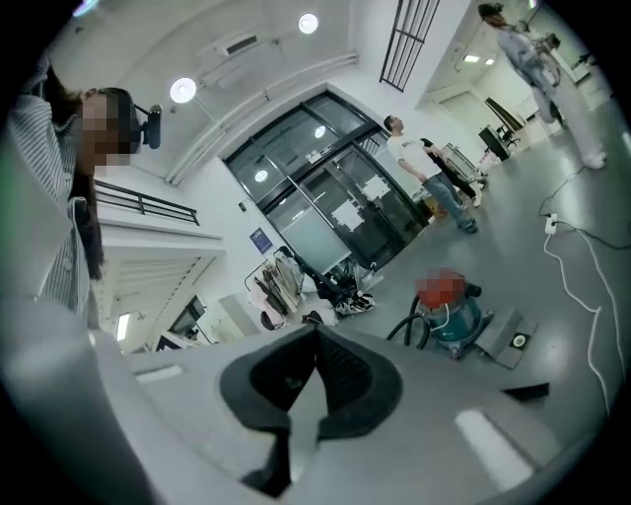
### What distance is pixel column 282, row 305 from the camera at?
Approximately 2.35 meters.

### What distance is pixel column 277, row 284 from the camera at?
Approximately 2.38 meters.

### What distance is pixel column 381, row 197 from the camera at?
Approximately 2.94 meters.

